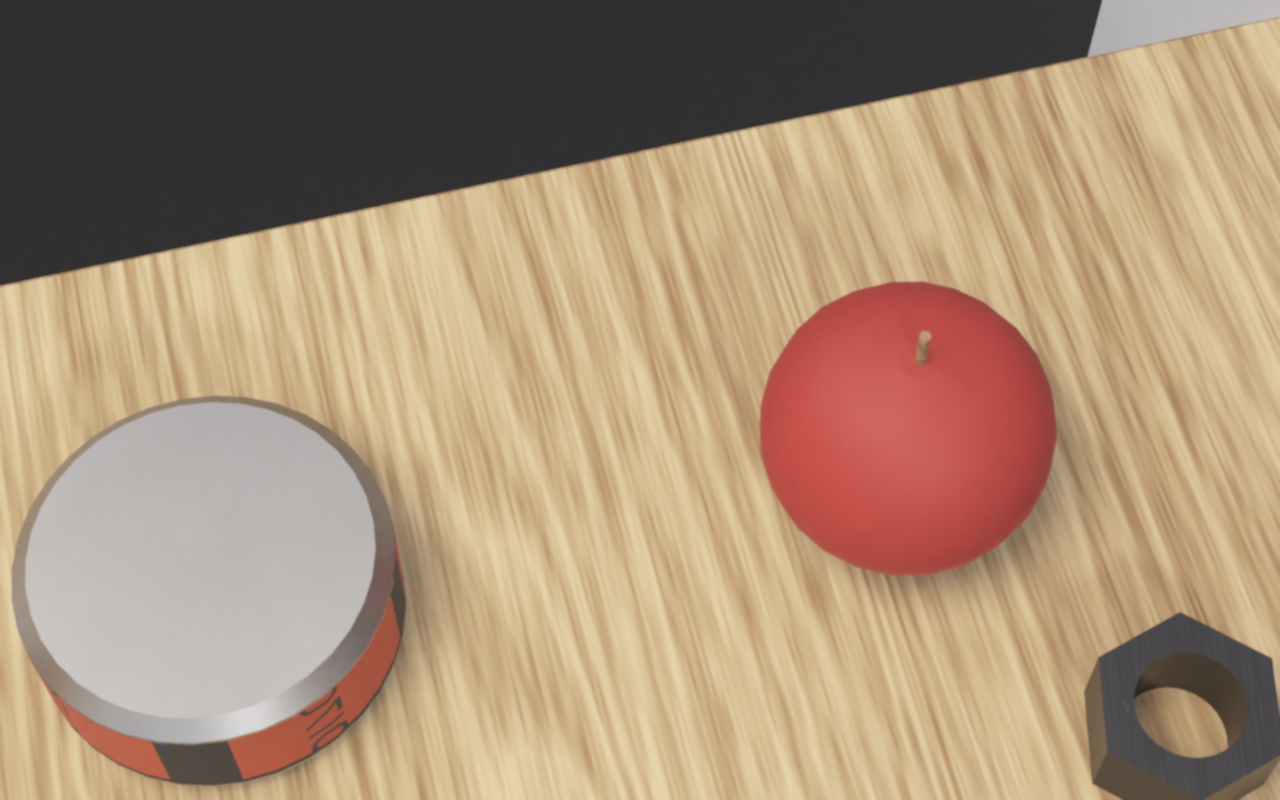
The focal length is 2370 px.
<question>What's the length of the vector from the nut at 1201,674 to the can at 210,590?</question>
<answer>22.2 cm.</answer>
<question>What's the length of the vector from point 231,688 to point 366,658?</question>
<answer>3.1 cm.</answer>
<question>What's the length of the vector from point 882,347 to point 1231,712?</question>
<answer>11.5 cm.</answer>
<question>What's the length of the vector from point 149,773 to point 93,442?</question>
<answer>7.6 cm.</answer>
